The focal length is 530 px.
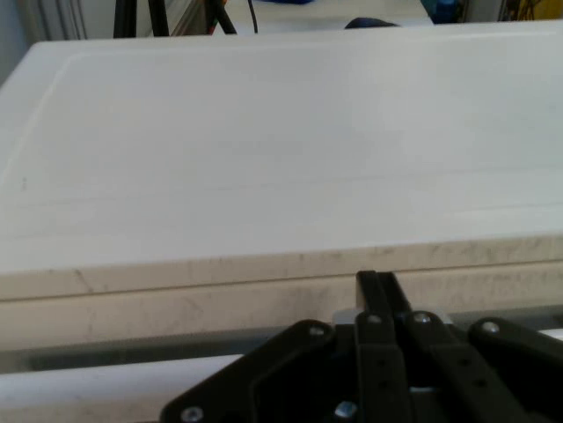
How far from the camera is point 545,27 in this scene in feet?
1.582

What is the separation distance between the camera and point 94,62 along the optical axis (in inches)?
16.84

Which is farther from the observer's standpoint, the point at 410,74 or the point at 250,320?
the point at 410,74

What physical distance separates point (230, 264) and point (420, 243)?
0.289 feet

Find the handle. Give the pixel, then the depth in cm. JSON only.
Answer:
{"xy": [88, 387], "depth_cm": 20.8}

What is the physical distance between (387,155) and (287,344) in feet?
0.649

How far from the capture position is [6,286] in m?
0.238

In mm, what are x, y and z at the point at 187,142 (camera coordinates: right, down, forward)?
(-57, -42, 324)

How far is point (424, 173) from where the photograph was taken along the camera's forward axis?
292mm

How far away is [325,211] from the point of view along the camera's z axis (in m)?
0.266

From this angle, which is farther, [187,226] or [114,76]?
[114,76]

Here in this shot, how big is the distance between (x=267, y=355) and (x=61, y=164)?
224mm

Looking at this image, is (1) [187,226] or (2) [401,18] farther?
(2) [401,18]

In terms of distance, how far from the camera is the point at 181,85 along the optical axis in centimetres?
39.1

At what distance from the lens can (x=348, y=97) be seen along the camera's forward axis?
37.2 cm

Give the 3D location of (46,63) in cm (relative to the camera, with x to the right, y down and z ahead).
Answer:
(-18.8, -11.7, 42.8)

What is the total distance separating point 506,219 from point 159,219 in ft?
0.553

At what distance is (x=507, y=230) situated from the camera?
0.252m
